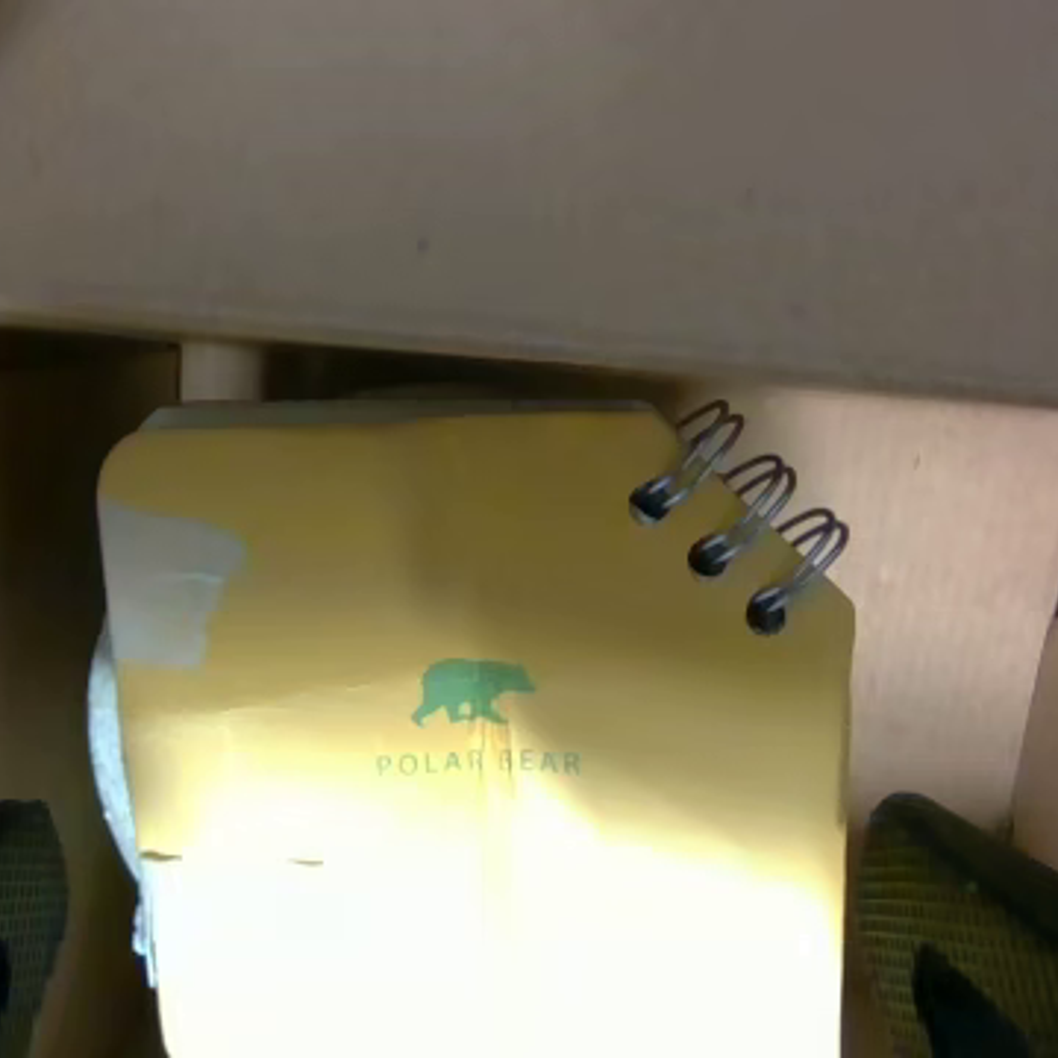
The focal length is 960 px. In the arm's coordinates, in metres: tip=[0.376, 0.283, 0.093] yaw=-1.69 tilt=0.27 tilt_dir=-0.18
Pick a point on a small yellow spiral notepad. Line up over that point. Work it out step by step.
Small yellow spiral notepad: pixel (486, 759)
Spot straight below the gripper: (453, 834)
Error right in the image ≈ 0.003 m
Error up in the image ≈ 0.008 m
Image right, in the arm's axes = (cos(yaw), sin(yaw)) = (cos(-1.69), sin(-1.69)) = (-0.119, -0.993)
Image up, in the arm's axes = (-sin(yaw), cos(yaw)) = (0.993, -0.119)
Move = error right · image right + error up · image up = 0.003 · (-0.119, -0.993) + 0.008 · (0.993, -0.119) = (0.008, -0.004) m
New position = tip + move = (0.376, 0.283) + (0.008, -0.004) = (0.384, 0.279) m
Length of the move = √(0.008² + (-0.004)²) = 0.009 m
Already lined up (within 0.02 m)? 0.009 < 0.02, so yes
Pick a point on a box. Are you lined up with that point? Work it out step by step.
Box: pixel (1047, 216)
Spot straight below the gripper: (453, 834)
Error right in the image ≈ 0.065 m
Error up in the image ≈ 0.066 m
Image right, in the arm's axes = (cos(yaw), sin(yaw)) = (cos(-1.69), sin(-1.69)) = (-0.119, -0.993)
Image up, in the arm's axes = (-sin(yaw), cos(yaw)) = (0.993, -0.119)
Move = error right · image right + error up · image up = 0.065 · (-0.119, -0.993) + 0.066 · (0.993, -0.119) = (0.058, -0.072) m
New position = tip + move = (0.376, 0.283) + (0.058, -0.072) = (0.434, 0.211) m
Length of the move = √(0.058² + (-0.072)²) = 0.092 m
Lined up (within 0.02 m)? 0.092 ≥ 0.02, so no
